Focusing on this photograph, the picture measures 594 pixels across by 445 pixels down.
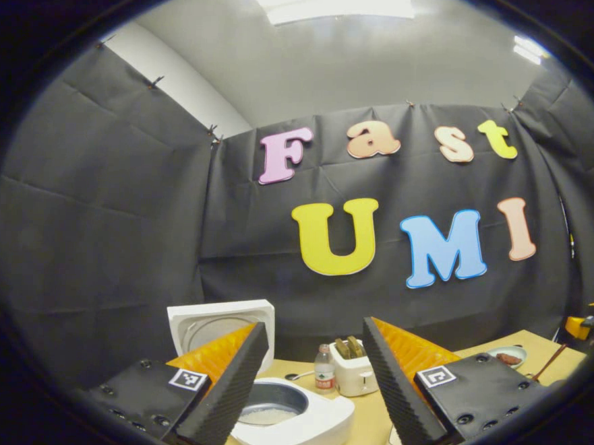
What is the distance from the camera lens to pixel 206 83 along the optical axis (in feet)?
6.45

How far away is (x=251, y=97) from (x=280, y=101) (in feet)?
1.34

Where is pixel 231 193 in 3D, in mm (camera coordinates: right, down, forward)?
(-355, -177, 1116)

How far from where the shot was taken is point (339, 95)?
7.038 feet

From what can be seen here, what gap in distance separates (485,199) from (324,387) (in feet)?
3.35

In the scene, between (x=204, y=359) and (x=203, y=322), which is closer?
(x=204, y=359)

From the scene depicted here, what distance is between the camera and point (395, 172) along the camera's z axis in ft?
2.74

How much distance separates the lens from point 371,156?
0.90 meters

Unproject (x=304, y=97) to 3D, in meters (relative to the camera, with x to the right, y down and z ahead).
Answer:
(0.058, -1.781, 2.287)

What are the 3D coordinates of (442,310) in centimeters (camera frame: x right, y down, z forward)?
(53.2, 37.3, 59.8)

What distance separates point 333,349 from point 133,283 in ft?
2.58

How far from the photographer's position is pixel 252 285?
90.2cm

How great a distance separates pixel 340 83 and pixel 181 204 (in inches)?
87.88

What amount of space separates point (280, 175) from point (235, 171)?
303mm

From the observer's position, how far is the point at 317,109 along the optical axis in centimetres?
244.0

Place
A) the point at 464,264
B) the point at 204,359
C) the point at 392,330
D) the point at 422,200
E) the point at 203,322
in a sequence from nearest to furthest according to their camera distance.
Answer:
the point at 204,359 < the point at 392,330 < the point at 203,322 < the point at 464,264 < the point at 422,200

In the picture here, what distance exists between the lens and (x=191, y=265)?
972 millimetres

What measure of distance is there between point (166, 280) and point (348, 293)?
2.539 feet

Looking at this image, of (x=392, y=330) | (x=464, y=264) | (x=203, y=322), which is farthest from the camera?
(x=464, y=264)

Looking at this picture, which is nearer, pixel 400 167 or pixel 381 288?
pixel 381 288

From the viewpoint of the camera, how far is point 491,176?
0.65 meters

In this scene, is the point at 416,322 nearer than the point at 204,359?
No

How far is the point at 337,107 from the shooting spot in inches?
92.42
